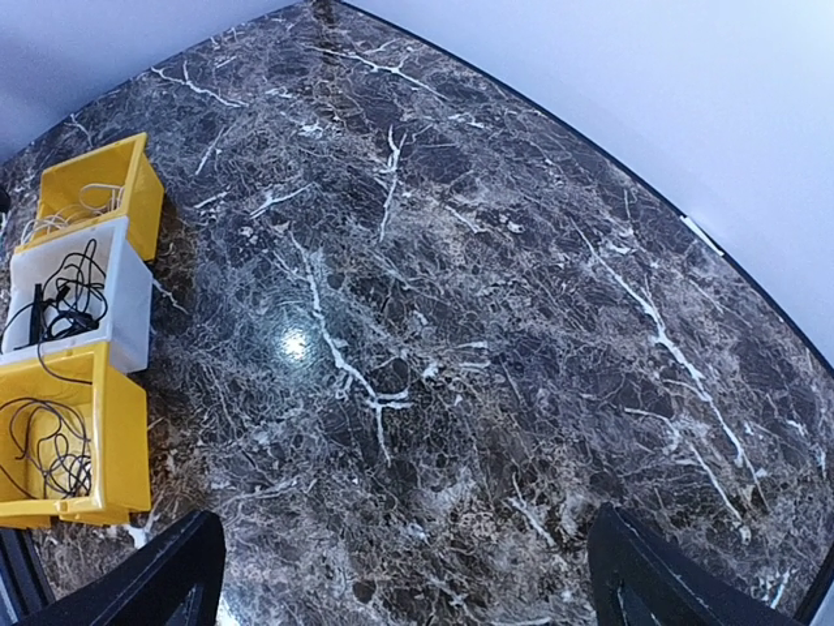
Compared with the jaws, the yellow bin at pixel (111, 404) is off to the left.
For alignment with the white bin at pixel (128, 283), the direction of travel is left.
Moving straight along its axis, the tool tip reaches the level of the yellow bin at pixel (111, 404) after 0.147 meters.
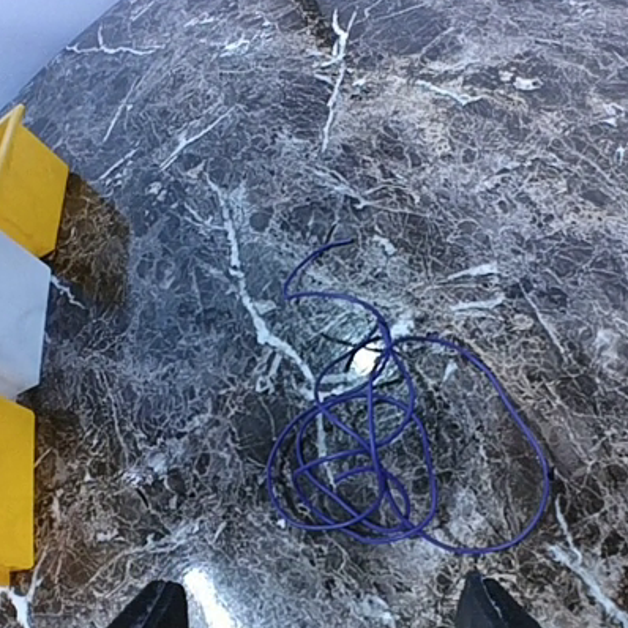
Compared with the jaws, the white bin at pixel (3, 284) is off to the left.
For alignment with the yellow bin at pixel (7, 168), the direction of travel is left.
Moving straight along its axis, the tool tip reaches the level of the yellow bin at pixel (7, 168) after 0.305 meters.
